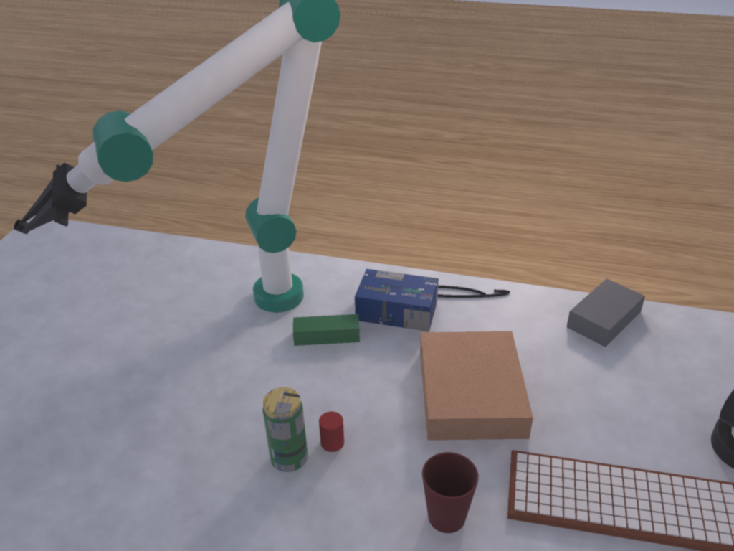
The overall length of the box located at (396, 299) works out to 0.17 m.
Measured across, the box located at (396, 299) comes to 0.11 m.
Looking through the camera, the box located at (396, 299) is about 1.46 m away.
